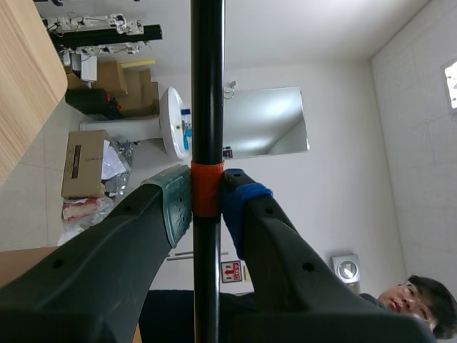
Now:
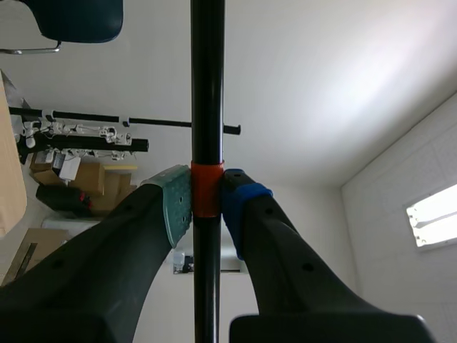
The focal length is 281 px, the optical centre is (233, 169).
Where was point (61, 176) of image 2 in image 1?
[83, 78]
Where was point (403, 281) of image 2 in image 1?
[431, 146]
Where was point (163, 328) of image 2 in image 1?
hidden
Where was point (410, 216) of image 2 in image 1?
[449, 77]
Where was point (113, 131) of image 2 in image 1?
[122, 19]
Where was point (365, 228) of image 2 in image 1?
[396, 98]
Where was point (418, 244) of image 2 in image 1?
[453, 106]
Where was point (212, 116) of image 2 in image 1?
moved
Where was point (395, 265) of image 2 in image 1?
[425, 131]
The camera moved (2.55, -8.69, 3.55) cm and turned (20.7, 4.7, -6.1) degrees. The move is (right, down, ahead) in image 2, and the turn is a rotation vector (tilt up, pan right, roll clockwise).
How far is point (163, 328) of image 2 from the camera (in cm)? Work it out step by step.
Same point in image 1: hidden, so can't triangulate
Depth ≈ 214.1 cm
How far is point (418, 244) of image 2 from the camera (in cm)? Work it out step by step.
Same point in image 1: (453, 106)
Lens distortion: too large to triangulate
Depth ≈ 172.3 cm
